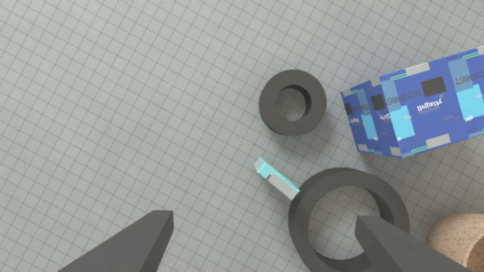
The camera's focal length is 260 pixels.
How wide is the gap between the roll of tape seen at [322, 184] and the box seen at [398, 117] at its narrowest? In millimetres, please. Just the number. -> 17
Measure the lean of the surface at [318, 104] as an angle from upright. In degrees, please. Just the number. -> 90
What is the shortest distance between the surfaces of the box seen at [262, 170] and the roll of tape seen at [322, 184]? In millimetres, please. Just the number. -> 14
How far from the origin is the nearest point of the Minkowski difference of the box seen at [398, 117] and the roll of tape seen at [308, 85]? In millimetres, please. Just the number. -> 20
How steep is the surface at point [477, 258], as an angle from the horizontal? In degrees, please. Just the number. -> 0
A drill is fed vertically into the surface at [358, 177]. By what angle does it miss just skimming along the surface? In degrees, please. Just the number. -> 90
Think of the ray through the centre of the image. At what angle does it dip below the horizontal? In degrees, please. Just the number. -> 89
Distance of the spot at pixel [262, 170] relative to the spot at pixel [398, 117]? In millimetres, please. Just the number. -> 101
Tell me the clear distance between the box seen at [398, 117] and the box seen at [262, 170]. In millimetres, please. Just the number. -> 72
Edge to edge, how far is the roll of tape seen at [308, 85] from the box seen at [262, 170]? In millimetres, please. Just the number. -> 27
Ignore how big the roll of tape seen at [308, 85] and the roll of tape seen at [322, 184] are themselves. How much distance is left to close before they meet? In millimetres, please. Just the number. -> 40
